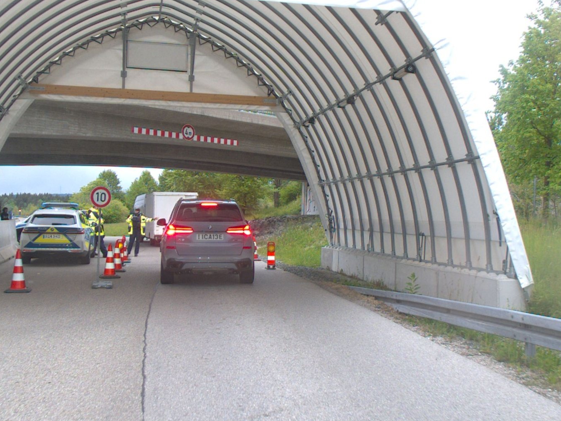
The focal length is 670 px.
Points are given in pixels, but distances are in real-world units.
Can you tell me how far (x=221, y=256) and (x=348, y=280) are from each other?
10.4ft

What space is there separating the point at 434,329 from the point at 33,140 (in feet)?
92.9

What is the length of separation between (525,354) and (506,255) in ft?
13.1

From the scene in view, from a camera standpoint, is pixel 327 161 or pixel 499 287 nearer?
pixel 499 287

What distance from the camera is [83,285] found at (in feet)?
44.8

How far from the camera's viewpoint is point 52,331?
8.47 metres

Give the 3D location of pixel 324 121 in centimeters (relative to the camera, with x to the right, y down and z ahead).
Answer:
(117, -224, 1785)

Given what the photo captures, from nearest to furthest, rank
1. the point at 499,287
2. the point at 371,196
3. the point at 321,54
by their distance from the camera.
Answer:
the point at 499,287
the point at 321,54
the point at 371,196

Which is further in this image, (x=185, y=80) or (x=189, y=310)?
(x=185, y=80)

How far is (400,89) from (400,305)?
13.2 ft

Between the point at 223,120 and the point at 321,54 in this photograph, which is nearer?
the point at 321,54

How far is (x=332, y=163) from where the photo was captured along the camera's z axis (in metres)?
18.7

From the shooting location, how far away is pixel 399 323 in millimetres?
9426

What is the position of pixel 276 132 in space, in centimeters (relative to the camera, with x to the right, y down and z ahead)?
(-23, -387, 3516)

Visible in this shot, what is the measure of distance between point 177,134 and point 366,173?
58.0 feet

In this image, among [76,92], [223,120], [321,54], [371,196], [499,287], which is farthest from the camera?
[223,120]

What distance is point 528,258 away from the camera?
34.2 ft

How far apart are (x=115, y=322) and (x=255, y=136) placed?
87.8 feet

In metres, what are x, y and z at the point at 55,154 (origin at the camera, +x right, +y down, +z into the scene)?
(-11.49, -2.74, 34.32)

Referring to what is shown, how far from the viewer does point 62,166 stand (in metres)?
40.1

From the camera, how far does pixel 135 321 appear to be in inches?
364

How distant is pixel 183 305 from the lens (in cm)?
1094

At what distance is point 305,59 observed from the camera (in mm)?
16031
